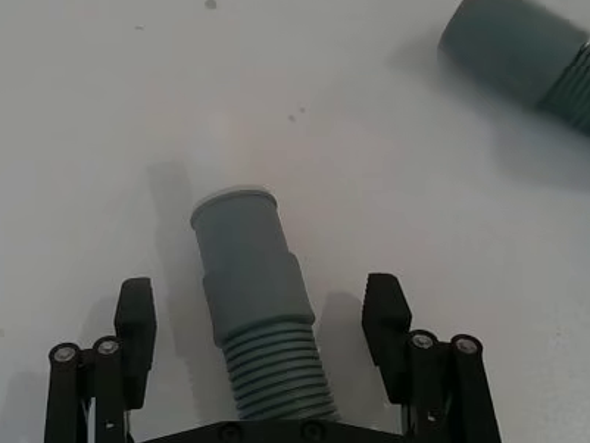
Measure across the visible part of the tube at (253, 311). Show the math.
Actual span: about 2.3 cm
Opposite edges: (213, 322), (308, 298)
Apparent span = sqrt((308 - 213)^2 + (322 - 298)^2) = 98 px
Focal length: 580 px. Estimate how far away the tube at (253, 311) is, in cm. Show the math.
Depth = focal length * actual span / apparent span = 580 * 2.3 / 98 = 13.6 cm
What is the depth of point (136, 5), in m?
0.181
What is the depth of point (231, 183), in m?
0.153
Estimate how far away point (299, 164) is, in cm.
15.8
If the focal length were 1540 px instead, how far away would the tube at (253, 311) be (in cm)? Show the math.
Depth = focal length * actual span / apparent span = 1540 * 2.3 / 98 = 36.1 cm
